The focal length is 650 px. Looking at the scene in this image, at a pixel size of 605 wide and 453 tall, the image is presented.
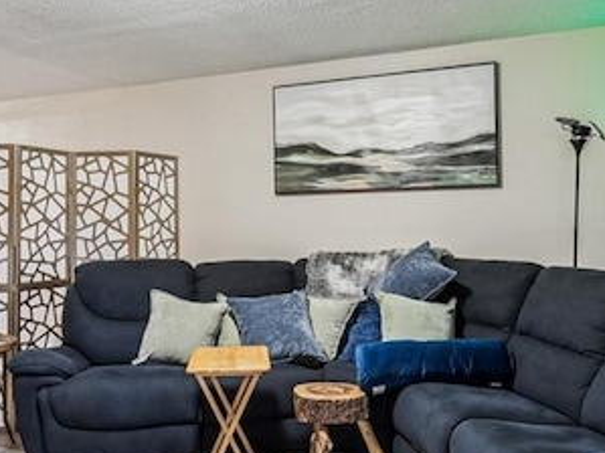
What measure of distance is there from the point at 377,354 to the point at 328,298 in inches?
30.6

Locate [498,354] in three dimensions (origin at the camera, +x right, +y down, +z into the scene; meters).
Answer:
(0.94, 0.62, 3.19)

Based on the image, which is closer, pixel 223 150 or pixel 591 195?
pixel 591 195

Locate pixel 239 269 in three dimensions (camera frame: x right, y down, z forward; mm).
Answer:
(-394, 269, 4060)

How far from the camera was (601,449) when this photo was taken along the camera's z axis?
88.5 inches

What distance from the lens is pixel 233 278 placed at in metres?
4.01

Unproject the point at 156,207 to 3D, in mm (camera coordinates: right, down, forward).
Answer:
(-1084, -144, 4805)

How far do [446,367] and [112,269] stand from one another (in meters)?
2.04

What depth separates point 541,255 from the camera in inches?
162

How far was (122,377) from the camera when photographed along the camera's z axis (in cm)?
326

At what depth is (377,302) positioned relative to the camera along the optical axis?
3746mm

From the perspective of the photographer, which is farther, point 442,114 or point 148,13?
point 442,114

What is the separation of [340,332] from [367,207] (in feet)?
3.55

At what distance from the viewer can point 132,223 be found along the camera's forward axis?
4525mm

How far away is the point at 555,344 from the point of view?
2.98 meters

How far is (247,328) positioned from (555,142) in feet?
7.15

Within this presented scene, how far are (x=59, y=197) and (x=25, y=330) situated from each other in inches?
36.1

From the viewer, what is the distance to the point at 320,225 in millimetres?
4628

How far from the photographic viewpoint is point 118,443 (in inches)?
126

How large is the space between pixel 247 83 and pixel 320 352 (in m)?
2.16
